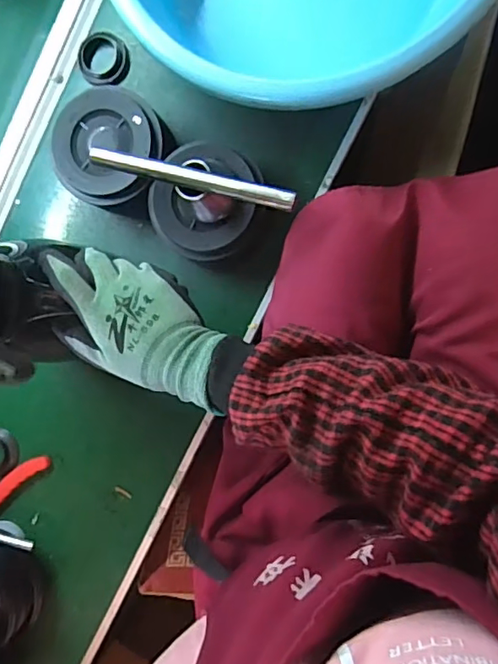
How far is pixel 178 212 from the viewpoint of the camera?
55.4 cm

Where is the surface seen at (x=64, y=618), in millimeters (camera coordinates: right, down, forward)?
(-231, 359, 662)

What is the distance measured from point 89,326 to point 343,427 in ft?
0.711

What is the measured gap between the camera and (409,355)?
0.537m

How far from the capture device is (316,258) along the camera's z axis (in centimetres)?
50.0

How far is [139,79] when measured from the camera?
614 millimetres

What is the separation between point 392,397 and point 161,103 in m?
0.458

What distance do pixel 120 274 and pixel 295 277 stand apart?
17.2 centimetres

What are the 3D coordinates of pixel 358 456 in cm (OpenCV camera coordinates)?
(7.0, 8.0, 33.8)

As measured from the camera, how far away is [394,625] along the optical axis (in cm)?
23.3

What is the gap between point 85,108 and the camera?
560 mm

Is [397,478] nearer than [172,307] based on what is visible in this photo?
Yes

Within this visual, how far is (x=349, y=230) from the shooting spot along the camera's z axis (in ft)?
1.586

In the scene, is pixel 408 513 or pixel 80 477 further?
pixel 80 477

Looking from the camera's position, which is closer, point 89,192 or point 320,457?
point 320,457

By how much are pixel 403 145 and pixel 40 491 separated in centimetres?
64.0

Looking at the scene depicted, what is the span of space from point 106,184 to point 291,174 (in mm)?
205

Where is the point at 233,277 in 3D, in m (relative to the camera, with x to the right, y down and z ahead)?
(-0.018, -0.063, 0.608)

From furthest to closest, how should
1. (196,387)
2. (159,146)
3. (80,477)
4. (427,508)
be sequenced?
(80,477) > (159,146) > (196,387) > (427,508)

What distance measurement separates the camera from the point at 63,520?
2.147 feet

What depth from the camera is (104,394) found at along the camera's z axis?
2.090 feet

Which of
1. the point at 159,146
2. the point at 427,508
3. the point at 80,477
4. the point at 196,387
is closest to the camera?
the point at 427,508

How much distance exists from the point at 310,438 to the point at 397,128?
1.689 ft
